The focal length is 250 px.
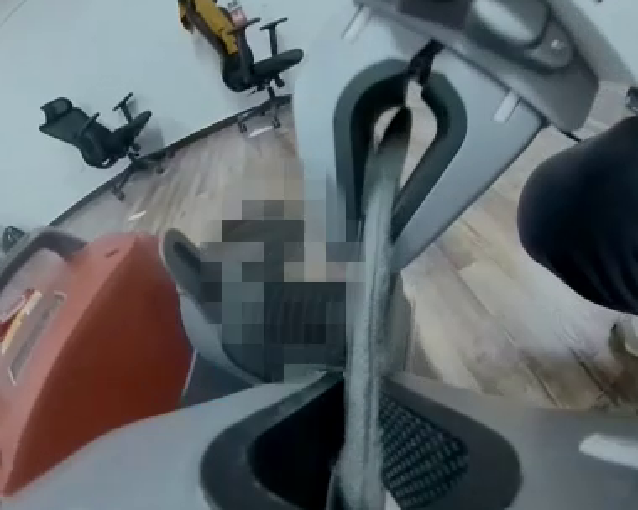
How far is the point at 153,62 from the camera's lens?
1.822 metres

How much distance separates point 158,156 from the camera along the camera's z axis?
2.364 metres

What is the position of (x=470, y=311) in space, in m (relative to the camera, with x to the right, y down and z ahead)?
(0.315, 0.119, 0.470)

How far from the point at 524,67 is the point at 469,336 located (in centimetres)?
49.1

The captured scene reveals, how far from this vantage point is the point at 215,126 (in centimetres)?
239.2

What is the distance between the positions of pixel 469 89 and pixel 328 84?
5.8cm

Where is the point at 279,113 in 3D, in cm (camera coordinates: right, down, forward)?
(-36.5, -124.9, 207.3)

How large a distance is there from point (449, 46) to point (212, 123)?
285.8 cm

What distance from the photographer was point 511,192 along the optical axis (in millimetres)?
668

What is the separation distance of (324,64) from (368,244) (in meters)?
0.080

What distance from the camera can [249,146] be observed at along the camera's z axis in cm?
167.7

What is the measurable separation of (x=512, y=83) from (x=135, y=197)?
93.00 inches

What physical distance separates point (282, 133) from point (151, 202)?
1.005 m

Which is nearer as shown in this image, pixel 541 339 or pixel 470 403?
pixel 470 403

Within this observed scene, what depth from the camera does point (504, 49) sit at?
0.201 feet

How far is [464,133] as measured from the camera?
87mm

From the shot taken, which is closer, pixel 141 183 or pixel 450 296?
pixel 450 296

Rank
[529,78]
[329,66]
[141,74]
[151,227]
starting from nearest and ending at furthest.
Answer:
[529,78] → [329,66] → [151,227] → [141,74]

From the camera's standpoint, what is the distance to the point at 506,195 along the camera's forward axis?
665mm

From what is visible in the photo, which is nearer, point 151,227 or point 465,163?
point 465,163

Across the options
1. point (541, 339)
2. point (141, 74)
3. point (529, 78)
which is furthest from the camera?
point (141, 74)

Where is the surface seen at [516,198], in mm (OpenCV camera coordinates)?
(604, -175, 642)

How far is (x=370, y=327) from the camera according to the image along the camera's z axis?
111 millimetres
